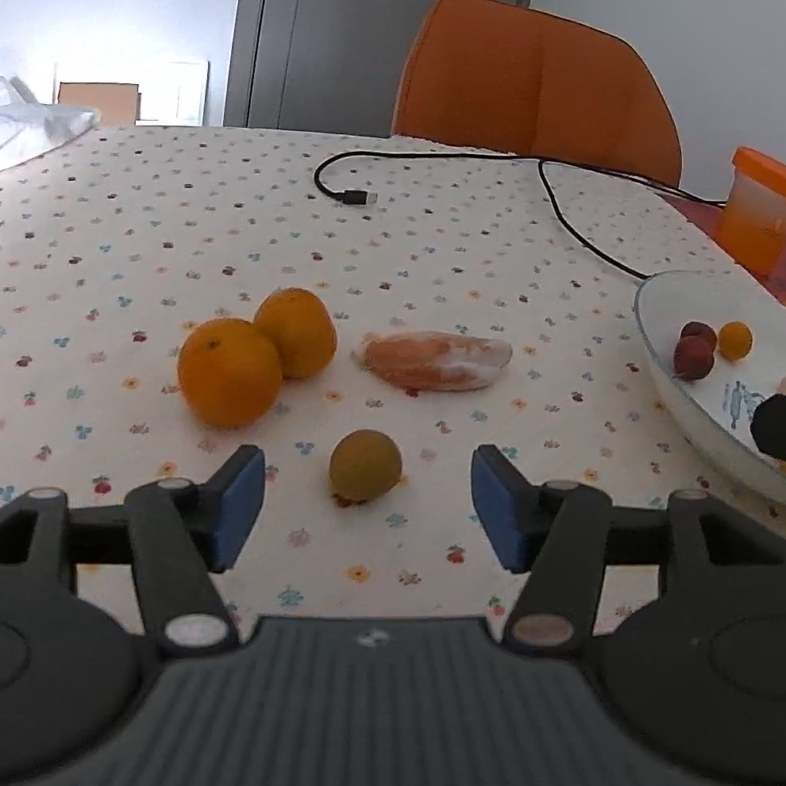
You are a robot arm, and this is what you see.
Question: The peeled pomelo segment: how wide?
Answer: 2.7 centimetres

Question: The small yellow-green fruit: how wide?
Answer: 2.7 centimetres

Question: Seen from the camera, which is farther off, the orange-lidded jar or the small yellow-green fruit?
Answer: the orange-lidded jar

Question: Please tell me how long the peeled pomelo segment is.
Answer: 7.2 centimetres

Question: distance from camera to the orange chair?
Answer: 80.7 centimetres

